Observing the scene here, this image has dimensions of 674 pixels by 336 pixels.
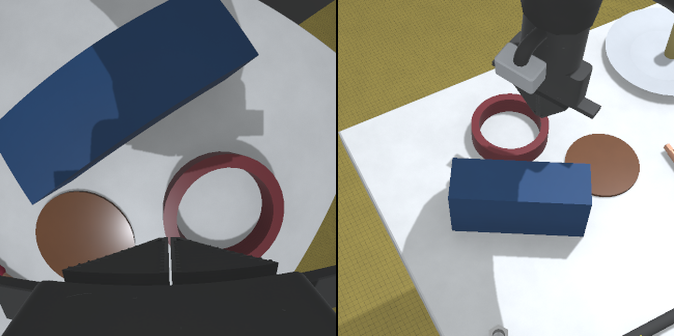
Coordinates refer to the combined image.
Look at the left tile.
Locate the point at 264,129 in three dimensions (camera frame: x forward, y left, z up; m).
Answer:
(0.197, -0.080, 0.032)

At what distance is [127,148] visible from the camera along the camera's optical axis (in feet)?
0.64

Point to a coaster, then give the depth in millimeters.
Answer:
(80, 230), 198 millimeters

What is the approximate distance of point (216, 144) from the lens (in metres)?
0.20

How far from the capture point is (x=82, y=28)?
0.586ft

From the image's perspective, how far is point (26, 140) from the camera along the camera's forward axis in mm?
120

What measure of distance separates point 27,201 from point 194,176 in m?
0.15

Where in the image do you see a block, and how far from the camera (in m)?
(118, 91), 0.119 m

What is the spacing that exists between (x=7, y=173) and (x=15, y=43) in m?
0.12

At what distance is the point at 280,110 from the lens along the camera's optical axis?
0.640 feet

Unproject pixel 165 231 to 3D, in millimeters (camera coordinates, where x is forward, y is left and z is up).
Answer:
(180, 2, -46)

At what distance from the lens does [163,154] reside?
197 millimetres

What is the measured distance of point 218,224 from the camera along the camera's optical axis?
207 mm

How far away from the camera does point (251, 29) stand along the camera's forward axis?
0.604 ft
